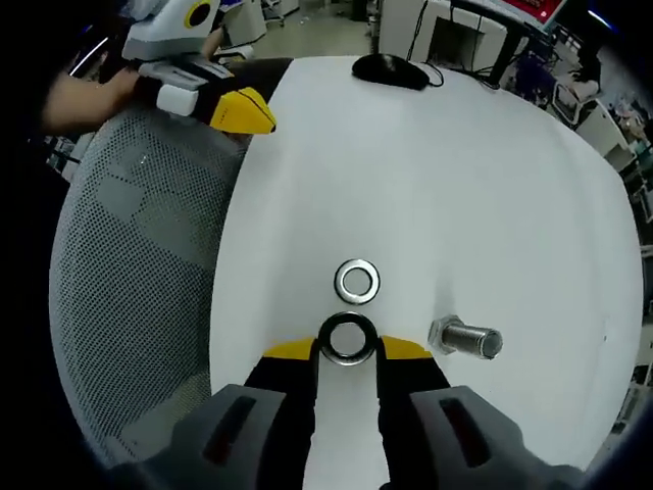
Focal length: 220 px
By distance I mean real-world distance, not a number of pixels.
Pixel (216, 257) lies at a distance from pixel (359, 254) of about 6 in.
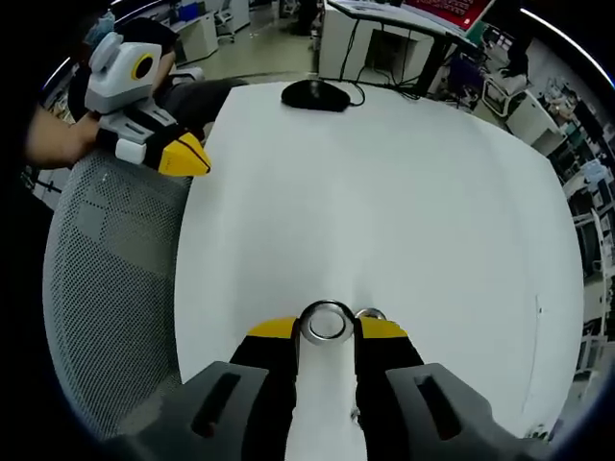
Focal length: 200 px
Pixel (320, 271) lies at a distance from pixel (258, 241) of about 3 in.
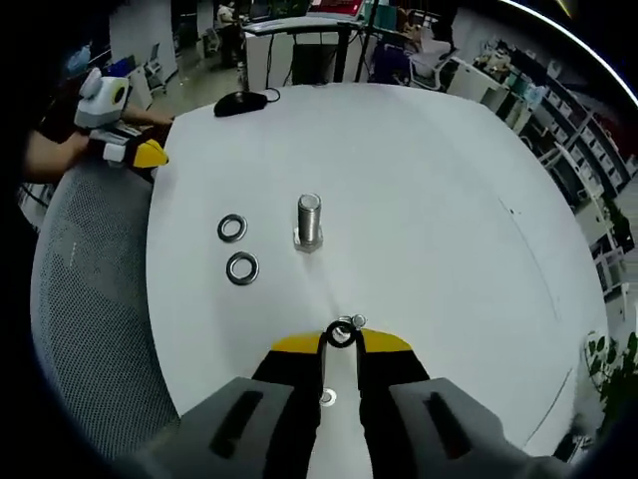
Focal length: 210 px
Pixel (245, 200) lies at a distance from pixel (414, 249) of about 8 in.
